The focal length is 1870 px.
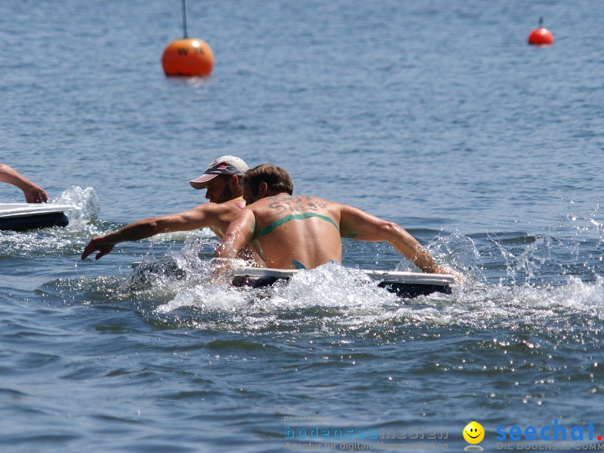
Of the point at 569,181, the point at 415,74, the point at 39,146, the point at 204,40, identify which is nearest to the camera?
the point at 569,181

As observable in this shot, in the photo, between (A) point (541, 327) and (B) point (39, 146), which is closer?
(A) point (541, 327)

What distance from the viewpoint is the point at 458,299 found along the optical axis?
13.1 metres

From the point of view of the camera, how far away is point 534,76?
43.4m

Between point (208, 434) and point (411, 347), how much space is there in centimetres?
261

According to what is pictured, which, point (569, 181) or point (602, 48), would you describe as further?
point (602, 48)

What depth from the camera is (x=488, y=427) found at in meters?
9.03

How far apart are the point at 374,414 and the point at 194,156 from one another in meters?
19.8

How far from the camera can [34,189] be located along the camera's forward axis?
20.1 meters

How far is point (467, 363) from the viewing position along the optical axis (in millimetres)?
10737

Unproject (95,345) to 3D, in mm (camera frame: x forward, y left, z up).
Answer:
(11841, 1311, -752)

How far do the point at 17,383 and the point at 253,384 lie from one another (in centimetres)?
132

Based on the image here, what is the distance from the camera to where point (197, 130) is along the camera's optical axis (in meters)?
33.4

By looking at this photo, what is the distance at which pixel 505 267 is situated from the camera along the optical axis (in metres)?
16.7

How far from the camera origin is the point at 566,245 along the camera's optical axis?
715 inches

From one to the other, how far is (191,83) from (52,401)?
36413mm

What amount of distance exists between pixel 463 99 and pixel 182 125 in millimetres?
6558

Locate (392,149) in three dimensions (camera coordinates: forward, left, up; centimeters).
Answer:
(2941, -143, 121)

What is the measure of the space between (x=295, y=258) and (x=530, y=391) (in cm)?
364

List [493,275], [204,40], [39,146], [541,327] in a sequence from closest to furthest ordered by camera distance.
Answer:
[541,327]
[493,275]
[39,146]
[204,40]

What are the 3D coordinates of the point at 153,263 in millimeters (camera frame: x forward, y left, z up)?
(14482, 1151, -285)

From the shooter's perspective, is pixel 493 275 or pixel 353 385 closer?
pixel 353 385

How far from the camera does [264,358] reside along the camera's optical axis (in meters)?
11.1
